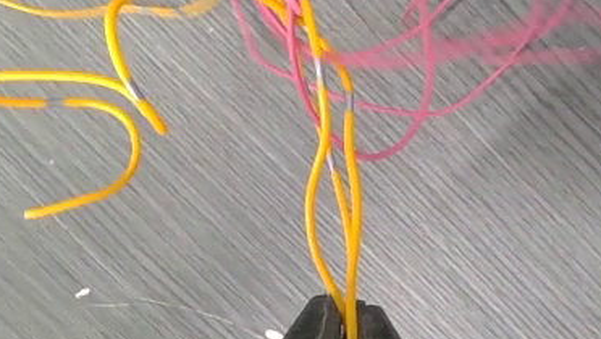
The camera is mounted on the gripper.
What's the camera's distance to the spot at pixel (537, 217)?
1) 13 centimeters 2) 20 centimeters
Answer: 2
Work out how far the spot at pixel (517, 87) is from the camera's viewpoint.
1) 19 centimeters 2) 9 centimeters 3) 13 centimeters
Answer: 1
What depth would a depth sensor at the camera report for the spot at pixel (461, 210)?
1) 10 centimeters 2) 21 centimeters 3) 44 centimeters 4) 94 centimeters
Answer: 2
Estimate the camera's range to the spot at pixel (509, 157).
1) 6 centimeters 2) 11 centimeters 3) 20 centimeters
Answer: 3
Give me the depth of the spot at pixel (508, 226).
1) 21 centimeters 2) 13 centimeters
Answer: 1
